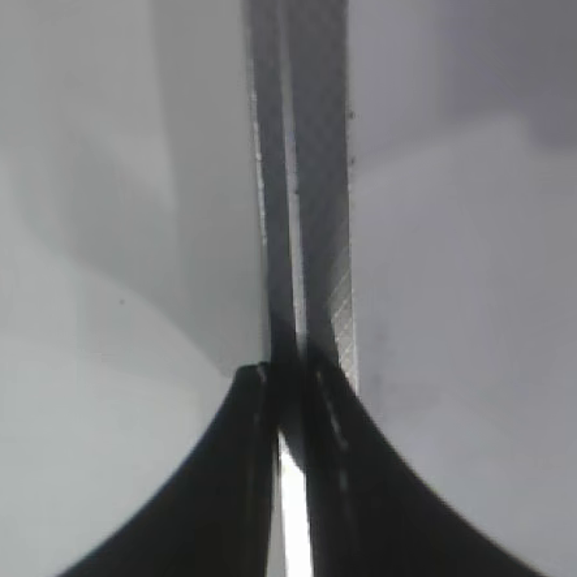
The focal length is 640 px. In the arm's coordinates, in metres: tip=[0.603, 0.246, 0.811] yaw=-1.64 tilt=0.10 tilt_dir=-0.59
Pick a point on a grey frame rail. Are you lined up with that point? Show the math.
Grey frame rail: at (305, 150)
Going straight down, the gripper lands at: (290, 409)
Error right in the picture ≈ 0.001 m
Error up in the picture ≈ 0.052 m
Picture right, in the arm's axes = (cos(yaw), sin(yaw)) = (cos(-1.64), sin(-1.64)) = (-0.069, -0.998)
Picture up, in the arm's axes = (-sin(yaw), cos(yaw)) = (0.998, -0.069)
Move = error right × picture right + error up × picture up = 0.001 × (-0.069, -0.998) + 0.052 × (0.998, -0.069) = (0.052, -0.005) m
New position = tip + move = (0.603, 0.246) + (0.052, -0.005) = (0.655, 0.241) m
Distance to move = √(0.052² + (-0.005)²) = 0.052 m
Lined up (within 0.02 m)? 0.052 ≥ 0.02, so no
